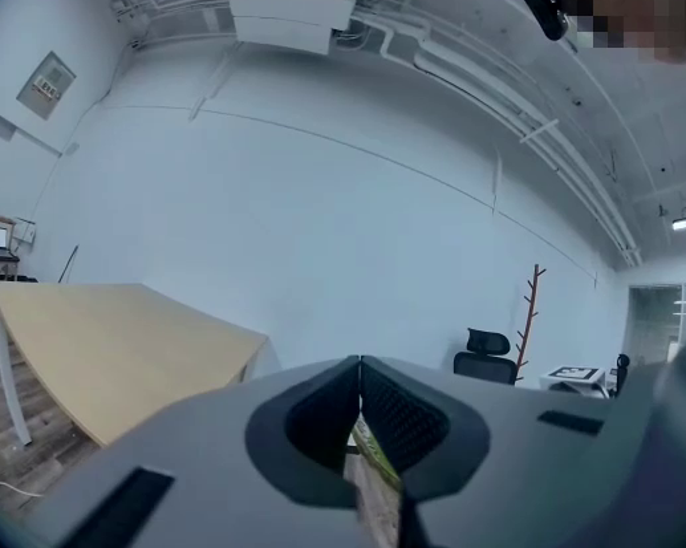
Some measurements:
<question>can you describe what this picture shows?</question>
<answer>a wide-angle view from a gripper in a room with a big white wall, pipes along the ceiling, a light wood-coloured tabletop on the left, and a black chair next to a wooden coat rack on the right.</answer>
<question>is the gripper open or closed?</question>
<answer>closed or nearly closed, the tips look together</answer>
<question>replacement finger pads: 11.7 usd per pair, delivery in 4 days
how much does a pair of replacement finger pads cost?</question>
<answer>11.7 usd</answer>
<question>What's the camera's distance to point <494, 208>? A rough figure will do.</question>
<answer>Around 1.3 meters</answer>
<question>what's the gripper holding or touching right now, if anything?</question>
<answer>there's something thin and yellow-green showing between the fingers, but it's not clear if the gripper is actually holding it.</answer>
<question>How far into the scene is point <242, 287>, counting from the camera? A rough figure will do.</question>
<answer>Around 1.2 meters</answer>
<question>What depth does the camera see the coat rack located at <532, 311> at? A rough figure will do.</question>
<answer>Around 1.1 meters</answer>
